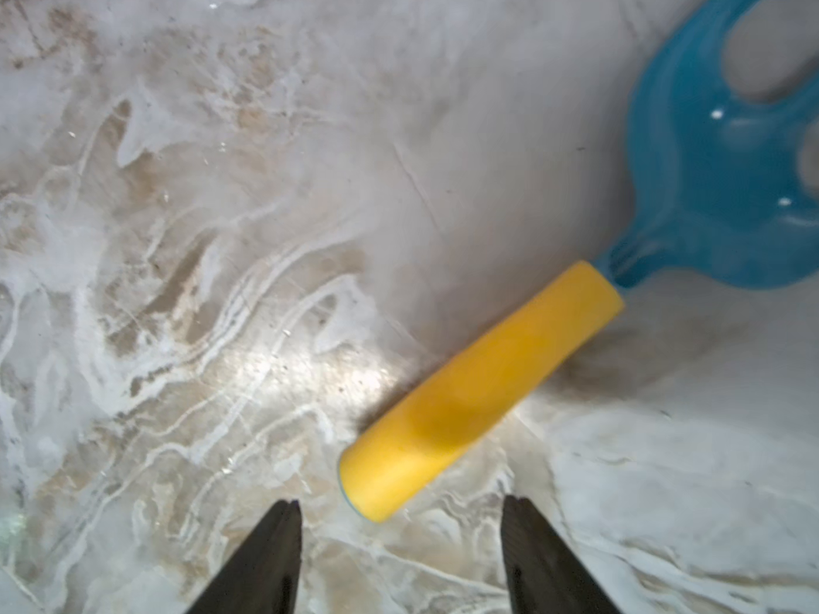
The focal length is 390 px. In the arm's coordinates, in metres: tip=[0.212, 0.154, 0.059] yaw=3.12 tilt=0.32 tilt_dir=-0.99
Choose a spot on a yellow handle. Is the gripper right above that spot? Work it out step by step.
Yellow handle: pixel (417, 439)
Spot straight below the gripper: (422, 450)
Error right in the image: about -0.002 m
Error up in the image: about 0.003 m
Image right, in the arm's axes = (cos(yaw), sin(yaw)) = (cos(3.12), sin(3.12)) = (-1.000, 0.022)
Image up, in the arm's axes = (-sin(yaw), cos(yaw)) = (-0.022, -1.000)
Move = error right * image right + error up * image up = -0.002 * (-1.000, 0.022) + 0.003 * (-0.022, -1.000) = (0.002, -0.003) m
Target = tip + move = (0.212, 0.154) + (0.002, -0.003) = (0.214, 0.151) m
Length of the move = sqrt(0.002^2 + (-0.003)^2) = 0.004 m
Lined up (within 0.02 m)? 0.004 < 0.02, so yes
